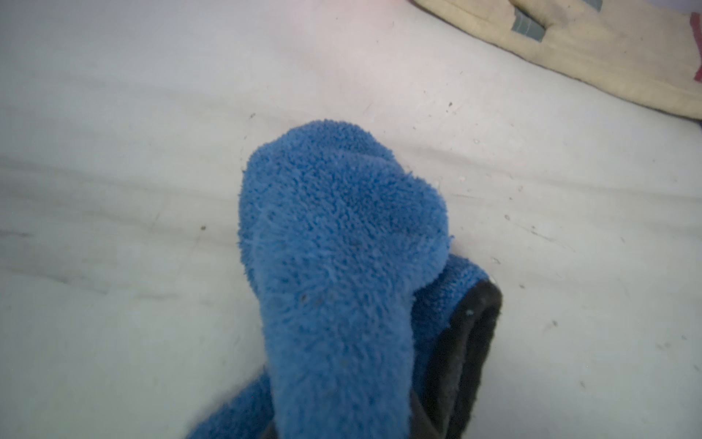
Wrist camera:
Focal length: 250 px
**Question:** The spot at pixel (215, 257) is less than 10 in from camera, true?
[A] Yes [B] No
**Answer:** A

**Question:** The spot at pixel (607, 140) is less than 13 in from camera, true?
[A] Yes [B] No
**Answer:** A

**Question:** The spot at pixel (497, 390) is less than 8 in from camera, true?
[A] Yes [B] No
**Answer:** A

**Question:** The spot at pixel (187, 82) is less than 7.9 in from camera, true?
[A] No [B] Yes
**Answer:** B

